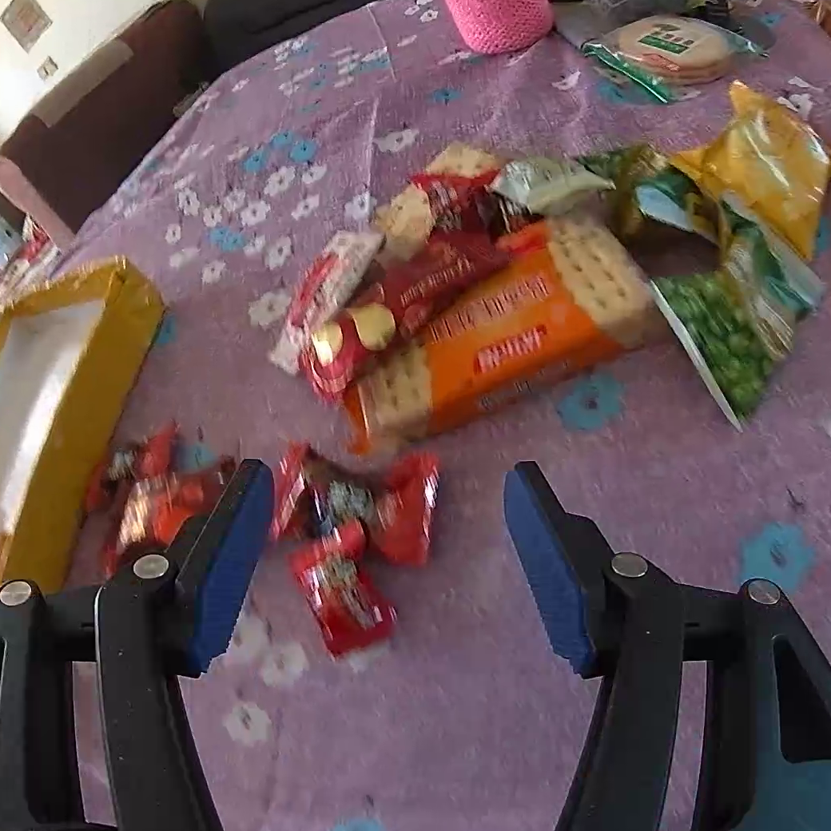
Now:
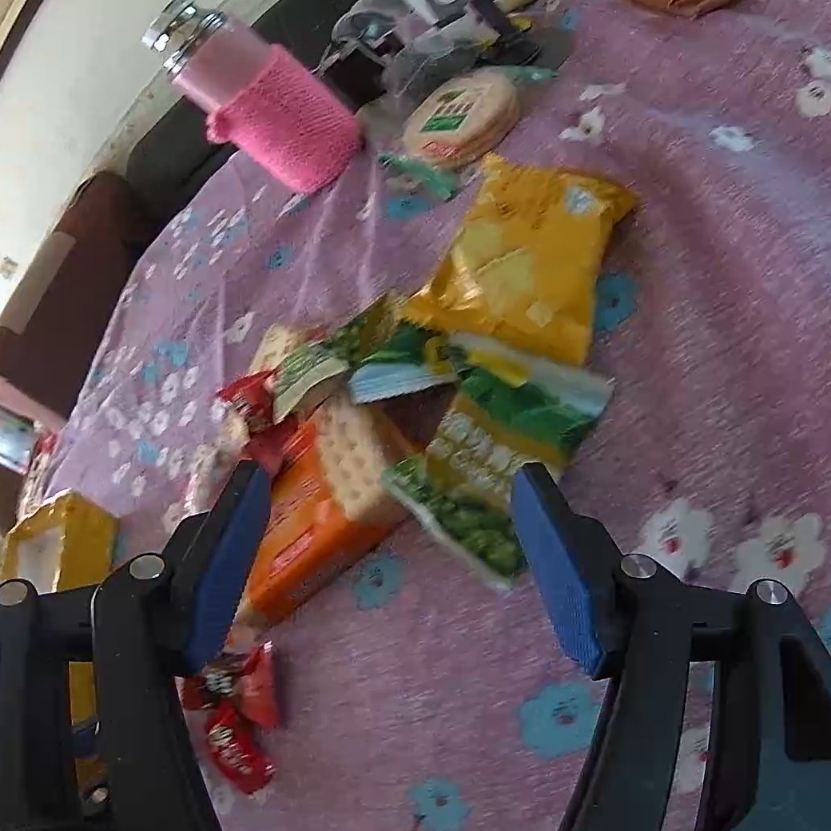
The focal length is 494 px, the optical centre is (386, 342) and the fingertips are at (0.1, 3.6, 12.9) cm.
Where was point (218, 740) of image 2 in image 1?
[339, 576]
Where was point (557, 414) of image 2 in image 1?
[789, 291]
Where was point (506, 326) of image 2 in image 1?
[761, 208]
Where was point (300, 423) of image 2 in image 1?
[518, 226]
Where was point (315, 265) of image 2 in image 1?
[506, 108]
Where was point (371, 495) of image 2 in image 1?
[623, 308]
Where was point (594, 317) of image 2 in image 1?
[814, 234]
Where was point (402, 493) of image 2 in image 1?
[669, 309]
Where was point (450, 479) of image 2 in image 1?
[738, 300]
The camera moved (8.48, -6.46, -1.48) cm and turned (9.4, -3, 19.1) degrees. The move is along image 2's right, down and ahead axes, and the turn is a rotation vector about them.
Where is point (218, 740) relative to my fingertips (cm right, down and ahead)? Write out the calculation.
Match in image 1: (339, 576)
Lens distortion: too large to triangulate
Depth ≈ 13.9 cm
Right of the camera ≈ -6.6 cm
Down from the camera ≈ 15.8 cm
Offset = (right, down, depth) - fingertips = (-6.6, 15.8, 13.9) - (0.1, 3.6, 12.9) = (-6.7, 12.2, 1.0) cm
Between the fingers? no
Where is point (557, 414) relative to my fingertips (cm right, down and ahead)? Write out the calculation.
Match in image 1: (789, 291)
Lens distortion: too large to triangulate
Depth ≈ 13.9 cm
Right of the camera ≈ 5.1 cm
Down from the camera ≈ 2.1 cm
Offset = (right, down, depth) - fingertips = (5.1, 2.1, 13.9) - (0.1, 3.6, 12.9) = (5.0, -1.5, 1.0) cm
Between the fingers? maybe
